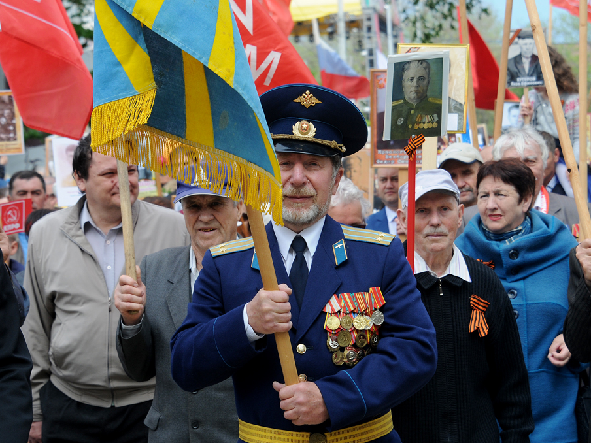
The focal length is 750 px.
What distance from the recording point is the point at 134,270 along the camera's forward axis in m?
3.36

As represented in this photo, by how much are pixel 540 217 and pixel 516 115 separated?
6.94 m

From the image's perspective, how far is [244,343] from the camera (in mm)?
2383

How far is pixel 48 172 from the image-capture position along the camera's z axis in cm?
964

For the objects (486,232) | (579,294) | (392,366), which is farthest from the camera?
(486,232)

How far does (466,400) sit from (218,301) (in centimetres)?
133

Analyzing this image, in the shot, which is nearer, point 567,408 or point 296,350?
point 296,350

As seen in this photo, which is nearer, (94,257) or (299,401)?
(299,401)

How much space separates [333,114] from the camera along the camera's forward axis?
2859mm

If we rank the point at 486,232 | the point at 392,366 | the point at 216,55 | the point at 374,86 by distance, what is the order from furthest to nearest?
1. the point at 374,86
2. the point at 486,232
3. the point at 392,366
4. the point at 216,55

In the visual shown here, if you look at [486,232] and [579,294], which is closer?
[579,294]

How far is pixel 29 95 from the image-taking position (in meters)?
5.20

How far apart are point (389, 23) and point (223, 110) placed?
29672 millimetres

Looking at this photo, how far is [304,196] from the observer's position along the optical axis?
8.99 ft

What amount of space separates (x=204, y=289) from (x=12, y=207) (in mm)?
3190

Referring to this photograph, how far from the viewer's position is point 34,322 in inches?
165

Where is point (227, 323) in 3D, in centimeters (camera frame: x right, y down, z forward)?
(-22, 33, 242)

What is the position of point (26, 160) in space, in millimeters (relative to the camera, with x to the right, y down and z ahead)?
(-4969, -1128, 13959)

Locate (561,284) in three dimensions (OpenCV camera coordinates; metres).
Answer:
(1.44, 0.34, 3.99)

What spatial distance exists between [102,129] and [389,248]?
1127mm

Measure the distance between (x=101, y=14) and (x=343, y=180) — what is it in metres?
3.17

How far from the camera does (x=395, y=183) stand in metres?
6.36

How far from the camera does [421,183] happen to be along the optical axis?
3.72 metres
